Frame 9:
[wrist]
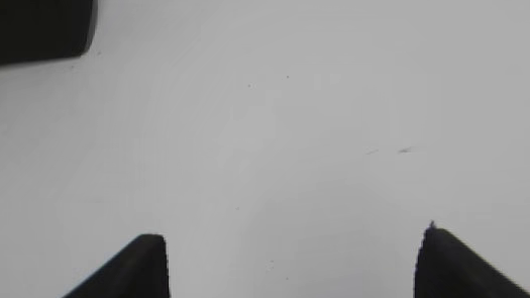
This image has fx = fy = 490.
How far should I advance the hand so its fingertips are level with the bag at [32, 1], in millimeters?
about 316 mm
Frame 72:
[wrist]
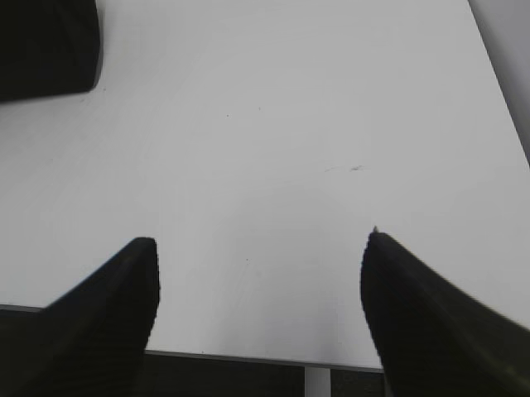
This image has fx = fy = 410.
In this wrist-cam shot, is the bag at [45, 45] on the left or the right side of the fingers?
left
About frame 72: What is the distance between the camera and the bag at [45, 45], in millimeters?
about 389 mm
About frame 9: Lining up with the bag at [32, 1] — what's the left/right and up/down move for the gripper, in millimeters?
left by 200 mm, then up by 31 mm
